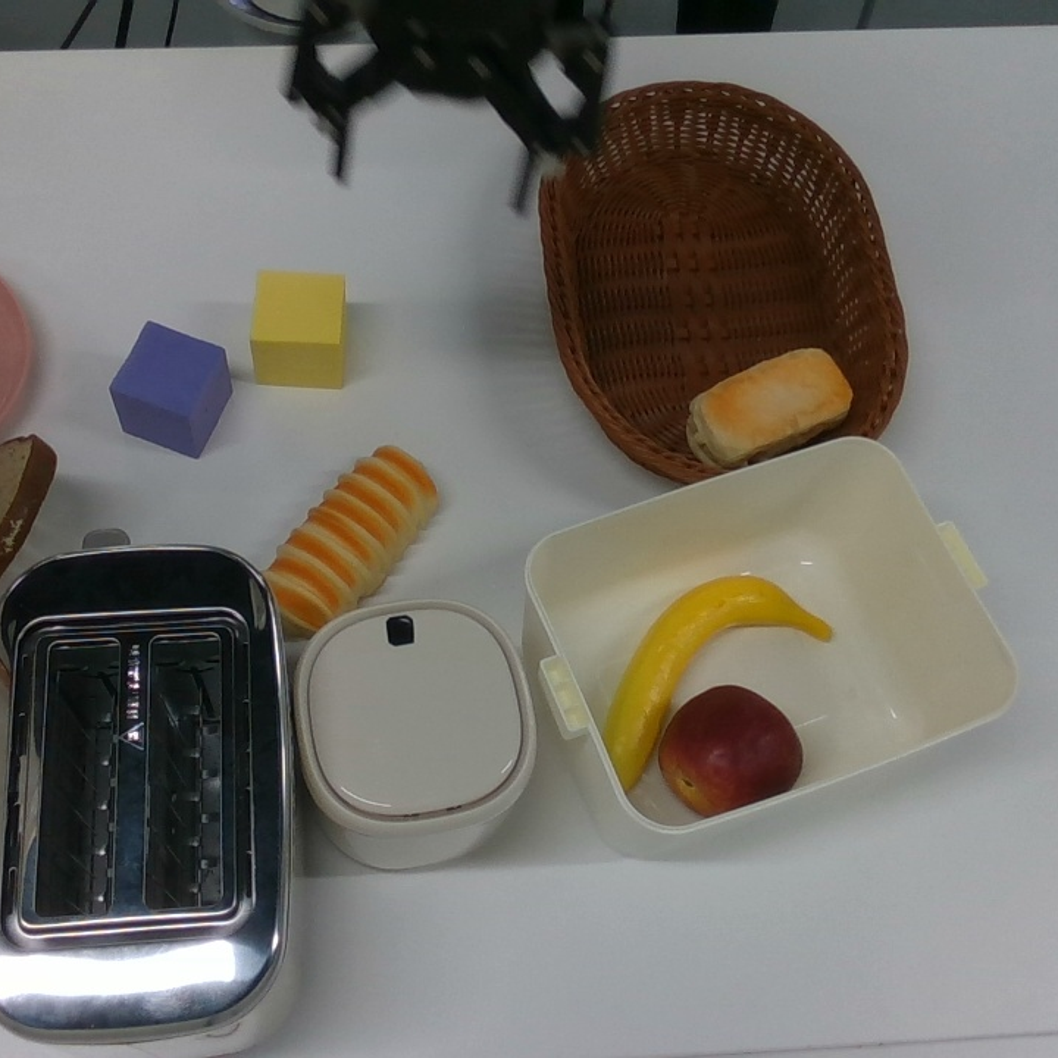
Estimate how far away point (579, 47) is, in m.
0.585
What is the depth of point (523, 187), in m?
0.646
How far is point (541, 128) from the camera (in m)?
0.615
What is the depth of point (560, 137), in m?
0.623
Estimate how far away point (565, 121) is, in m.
0.625
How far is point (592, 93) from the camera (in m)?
0.595
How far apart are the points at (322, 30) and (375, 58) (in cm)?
3.8
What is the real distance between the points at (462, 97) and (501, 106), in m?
0.020
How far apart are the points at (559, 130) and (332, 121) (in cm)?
10.9
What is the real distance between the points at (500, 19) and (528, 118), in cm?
6.3
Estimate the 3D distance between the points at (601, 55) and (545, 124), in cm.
5.4
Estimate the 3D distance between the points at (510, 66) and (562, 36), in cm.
2.6
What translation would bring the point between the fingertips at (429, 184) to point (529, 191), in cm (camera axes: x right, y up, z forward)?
5.0, -0.7, -1.3
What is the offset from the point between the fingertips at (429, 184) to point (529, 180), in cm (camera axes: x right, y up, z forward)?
4.9, -0.4, -2.5
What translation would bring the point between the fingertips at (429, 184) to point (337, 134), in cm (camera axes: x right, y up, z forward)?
-4.5, 1.6, -3.1
